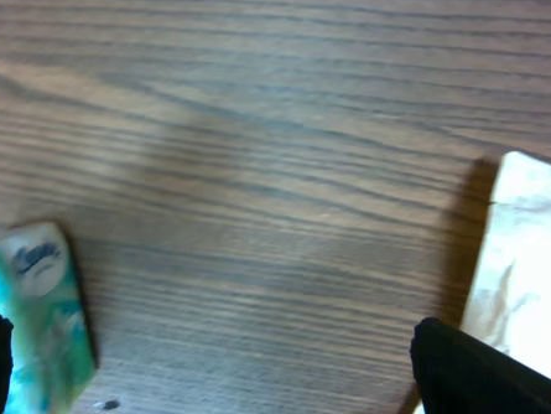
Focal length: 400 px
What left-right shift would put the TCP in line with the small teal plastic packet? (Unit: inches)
2.8 to the left

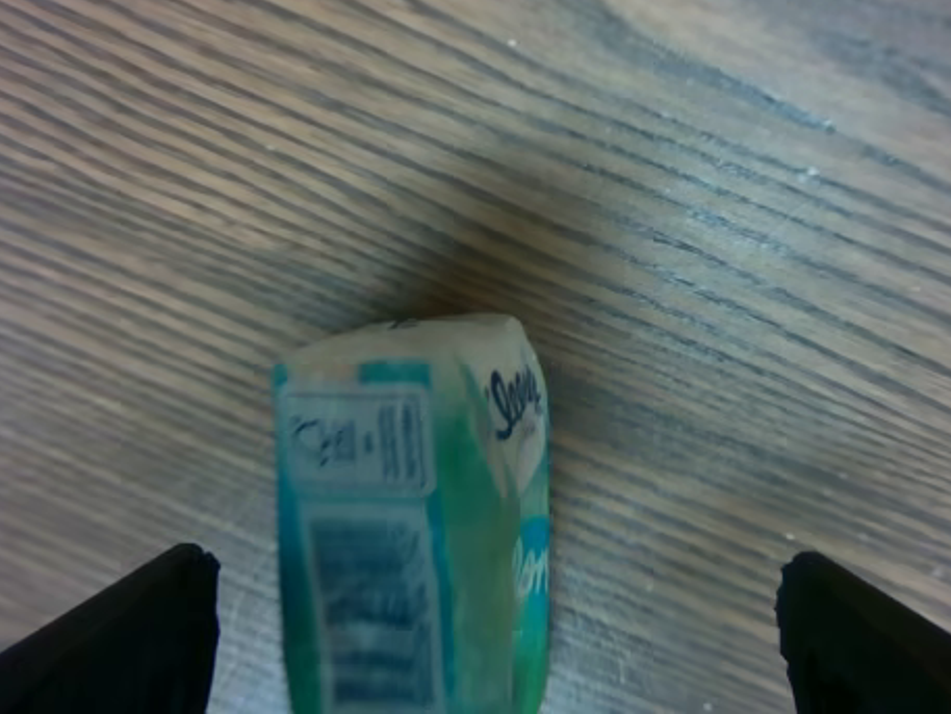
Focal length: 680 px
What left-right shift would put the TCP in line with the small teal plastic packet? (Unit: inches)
0.5 to the left

